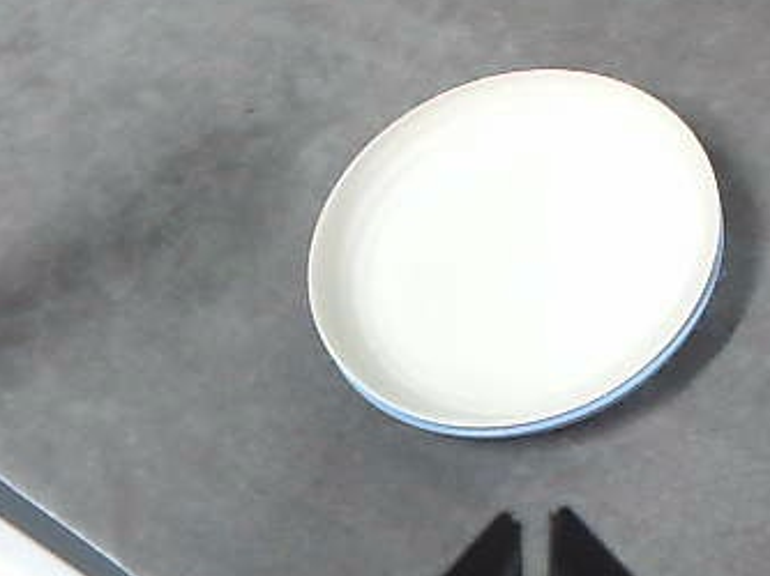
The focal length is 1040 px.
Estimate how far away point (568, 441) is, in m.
0.459
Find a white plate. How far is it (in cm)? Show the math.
Position in the image: (515, 259)
Endpoints: (328, 347), (706, 158)
Size in pixels = √((706 - 328)² + (347 - 158)²) = 423 px
True size ≈ 20.1 cm
Depth = focal length · true size / size in pixels = 1040 · 20.1 / 423 = 49.4 cm
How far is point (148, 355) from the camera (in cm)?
55.4
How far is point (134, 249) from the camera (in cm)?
60.3
